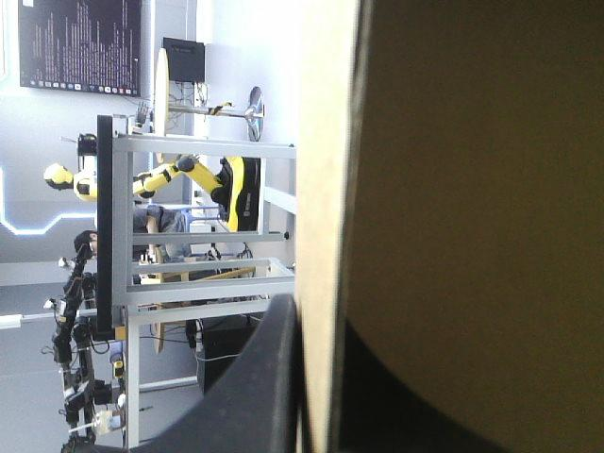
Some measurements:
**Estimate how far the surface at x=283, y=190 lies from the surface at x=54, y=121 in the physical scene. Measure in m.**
2.84

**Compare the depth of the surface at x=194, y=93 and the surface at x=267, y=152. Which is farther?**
surface at x=194, y=93

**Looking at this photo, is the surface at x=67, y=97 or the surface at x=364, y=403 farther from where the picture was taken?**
surface at x=67, y=97

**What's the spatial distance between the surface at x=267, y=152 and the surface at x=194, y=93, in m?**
3.16

